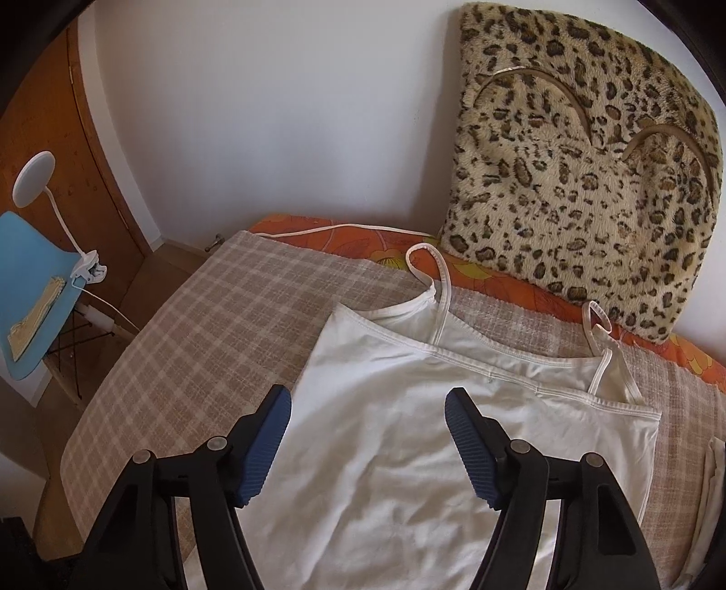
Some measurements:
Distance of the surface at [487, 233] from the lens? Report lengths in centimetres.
~30.6 cm
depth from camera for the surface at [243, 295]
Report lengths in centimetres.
~33.7 cm
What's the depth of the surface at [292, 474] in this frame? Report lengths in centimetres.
~17.1 cm
